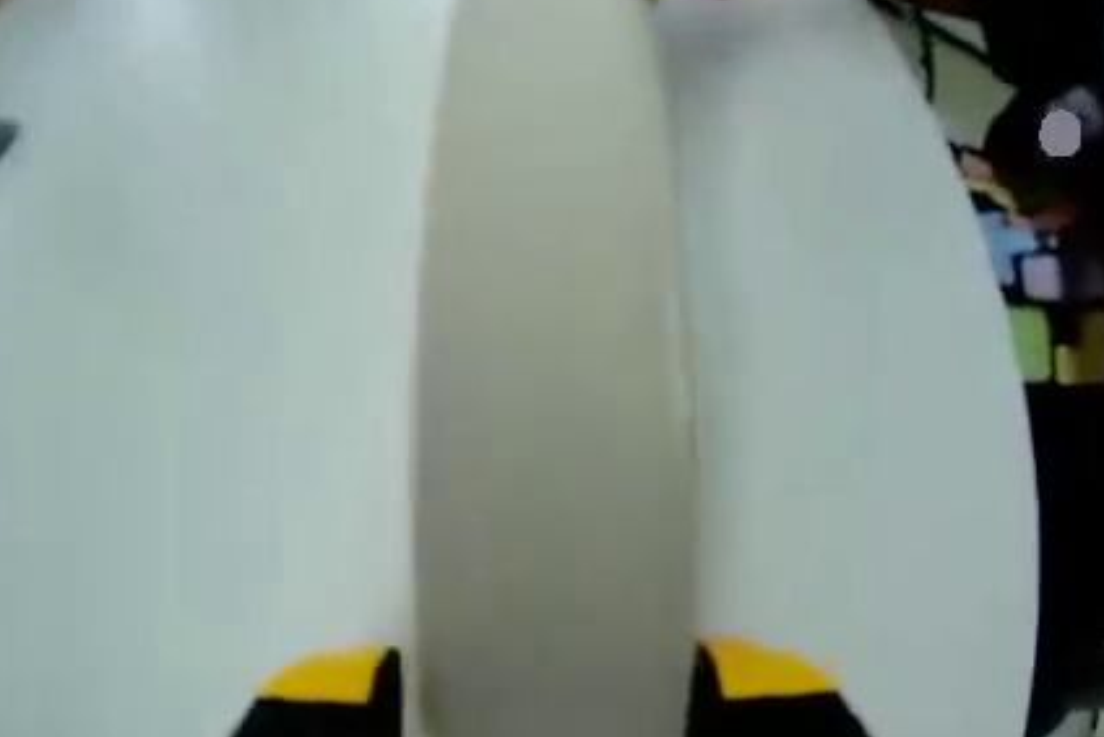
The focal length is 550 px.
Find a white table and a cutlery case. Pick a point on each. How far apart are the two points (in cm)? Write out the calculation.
White table: at (144, 444), depth ≈ 14.3 cm
Cutlery case: at (555, 352), depth ≈ 10.8 cm
Difference in the image plane ≈ 13.6 cm
Depth difference = 14.3 - 10.8 = 3.5 cm
Total distance = √(difference in the image plane² + depth difference²) = √(13.6² + 3.5²) = 14.0 cm
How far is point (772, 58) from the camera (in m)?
0.216
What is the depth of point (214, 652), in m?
0.127
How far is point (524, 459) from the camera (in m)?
0.107
